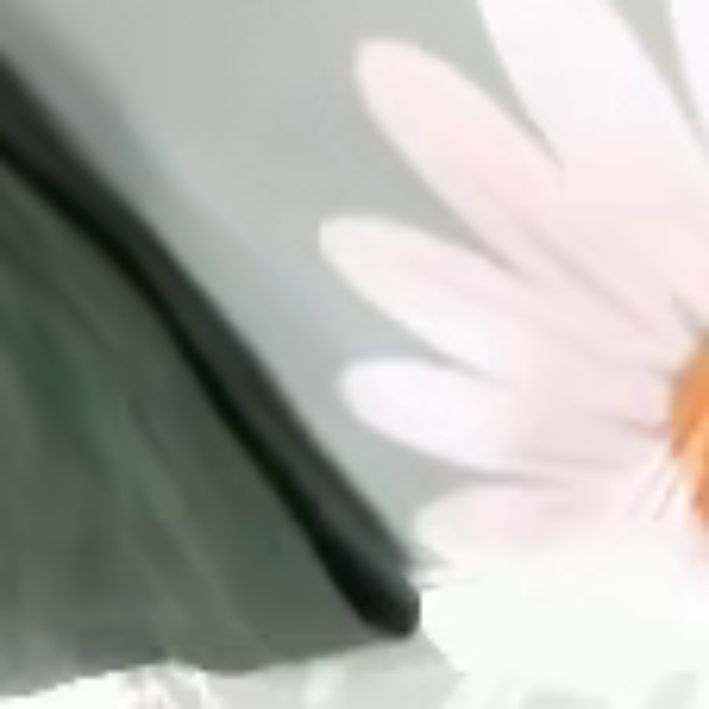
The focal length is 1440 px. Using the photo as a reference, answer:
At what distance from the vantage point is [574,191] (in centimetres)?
14.3

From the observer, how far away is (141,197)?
181 millimetres

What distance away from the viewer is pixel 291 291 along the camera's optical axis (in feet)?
0.576

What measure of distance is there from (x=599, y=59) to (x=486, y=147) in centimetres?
1.7

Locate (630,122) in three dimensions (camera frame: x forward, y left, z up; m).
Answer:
(0.134, -0.025, 0.021)

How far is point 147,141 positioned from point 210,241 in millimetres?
14

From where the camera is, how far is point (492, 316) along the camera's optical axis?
159 mm

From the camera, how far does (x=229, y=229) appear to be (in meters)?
0.176

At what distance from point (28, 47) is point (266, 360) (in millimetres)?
48

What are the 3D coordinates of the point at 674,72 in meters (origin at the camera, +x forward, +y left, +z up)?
(0.129, -0.028, 0.024)

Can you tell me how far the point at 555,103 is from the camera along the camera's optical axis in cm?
13.8

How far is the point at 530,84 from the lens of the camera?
0.454ft

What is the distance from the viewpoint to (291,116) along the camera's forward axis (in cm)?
15.9

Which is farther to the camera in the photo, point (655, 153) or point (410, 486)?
point (410, 486)

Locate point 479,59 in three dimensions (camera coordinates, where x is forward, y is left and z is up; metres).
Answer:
(0.141, -0.012, 0.028)

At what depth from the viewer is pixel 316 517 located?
20.1cm

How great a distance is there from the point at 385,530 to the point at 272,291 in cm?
3.8
